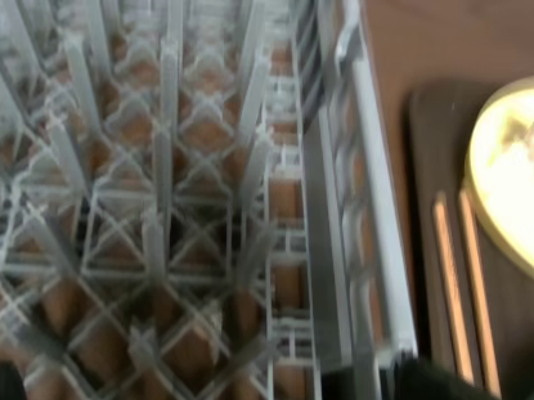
To get the yellow plate at x=533, y=212 more centred, should the arm rotate the camera a bit right? yes
In a left-right mirrored copy of this photo, which side shows the yellow plate at x=533, y=212, left or right? left
